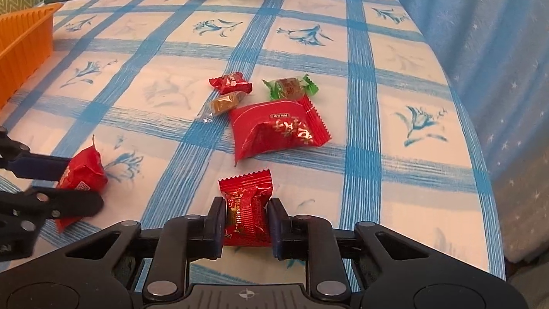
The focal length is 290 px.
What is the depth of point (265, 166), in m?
0.199
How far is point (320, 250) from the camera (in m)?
0.074
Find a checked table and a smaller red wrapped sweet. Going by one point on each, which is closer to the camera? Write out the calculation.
Checked table: at (382, 69), depth ≈ 27.1 cm
Smaller red wrapped sweet: at (246, 209), depth ≈ 13.5 cm
Comparison: 13.5 < 27.1
Closer to the camera: smaller red wrapped sweet
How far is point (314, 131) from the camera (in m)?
0.195
